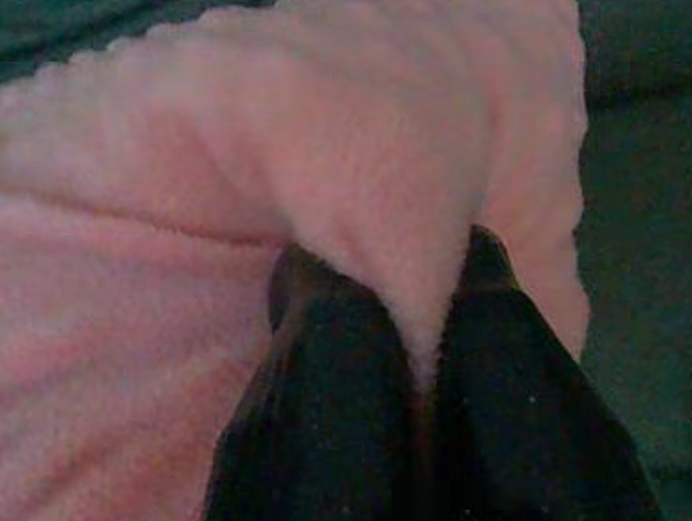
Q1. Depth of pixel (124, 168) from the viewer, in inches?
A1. 4.1 in

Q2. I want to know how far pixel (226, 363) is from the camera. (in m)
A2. 0.097 m

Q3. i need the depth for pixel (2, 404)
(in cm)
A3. 9.2 cm

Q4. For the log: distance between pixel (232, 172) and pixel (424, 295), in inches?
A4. 1.4 in

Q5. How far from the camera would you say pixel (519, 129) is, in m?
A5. 0.118 m

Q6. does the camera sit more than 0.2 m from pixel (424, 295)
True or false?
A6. False

